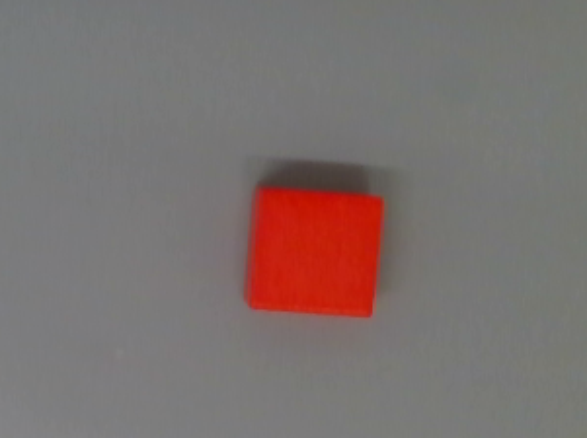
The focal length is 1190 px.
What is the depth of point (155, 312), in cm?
44.4
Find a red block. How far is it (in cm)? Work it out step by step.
Position in the image: (316, 240)
Edges: (252, 247), (376, 257)
Apparent span = √((376 − 252)² + (257 − 247)²) = 124 px
Actual span ≈ 4.4 cm
Distance from the camera = focal length × actual span / apparent span = 1190 × 4.4 / 124 = 42.2 cm
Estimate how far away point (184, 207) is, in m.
0.44
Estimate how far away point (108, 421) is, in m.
0.45
